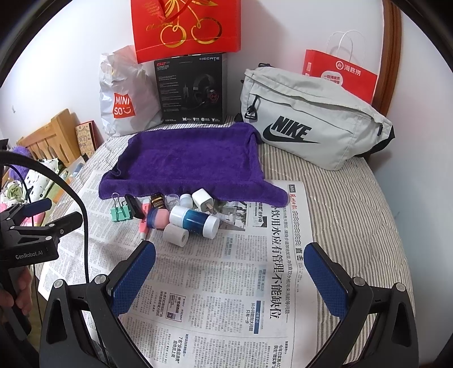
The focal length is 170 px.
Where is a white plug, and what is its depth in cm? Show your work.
Pixel: (203, 199)
Edge pixels: (196, 191), (211, 212)
Size in pixels = √((211 − 196)² + (212 − 191)²) = 26 px
Physical size ≈ 4.5 cm
Depth = focal length × physical size / size in pixels = 170 × 4.5 / 26 = 29.4 cm
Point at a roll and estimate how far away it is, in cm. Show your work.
Pixel: (176, 235)
Edge pixels: (163, 230), (187, 240)
Size in pixels = √((187 − 163)² + (240 − 230)²) = 26 px
Physical size ≈ 3.9 cm
Depth = focal length × physical size / size in pixels = 170 × 3.9 / 26 = 25.5 cm
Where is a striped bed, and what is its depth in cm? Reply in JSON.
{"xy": [354, 209], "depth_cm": 30.5}
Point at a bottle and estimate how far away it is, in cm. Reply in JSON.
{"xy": [195, 220], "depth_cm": 25.5}
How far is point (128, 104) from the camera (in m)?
0.403
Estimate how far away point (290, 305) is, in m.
0.195
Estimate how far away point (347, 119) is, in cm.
29.5
